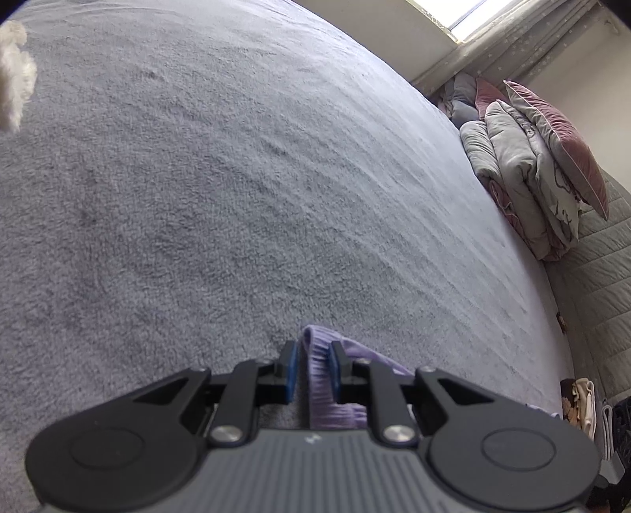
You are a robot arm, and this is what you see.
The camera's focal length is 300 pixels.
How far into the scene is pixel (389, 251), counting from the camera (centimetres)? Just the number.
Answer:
27
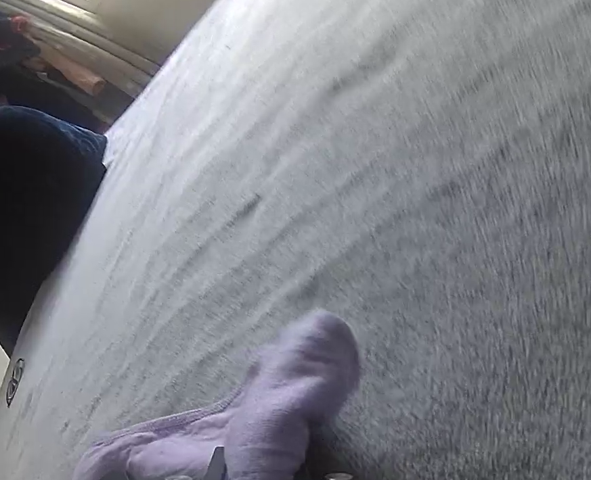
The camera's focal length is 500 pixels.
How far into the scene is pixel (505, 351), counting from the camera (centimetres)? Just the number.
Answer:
13
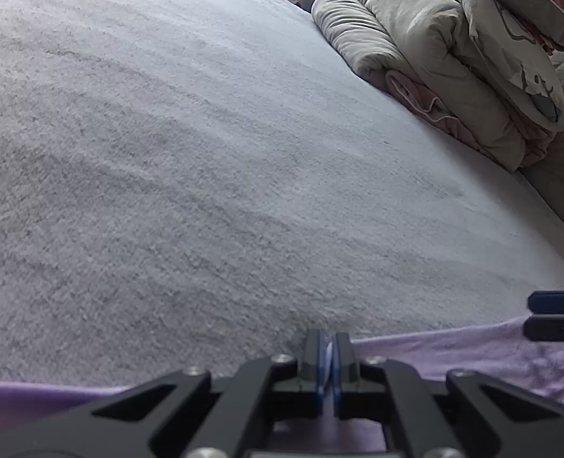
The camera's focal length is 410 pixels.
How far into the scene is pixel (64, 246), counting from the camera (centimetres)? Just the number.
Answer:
13
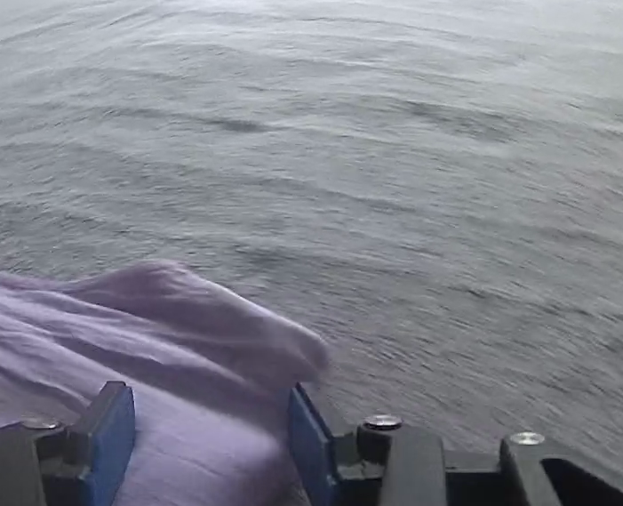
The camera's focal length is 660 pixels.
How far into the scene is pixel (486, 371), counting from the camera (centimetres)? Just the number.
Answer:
20
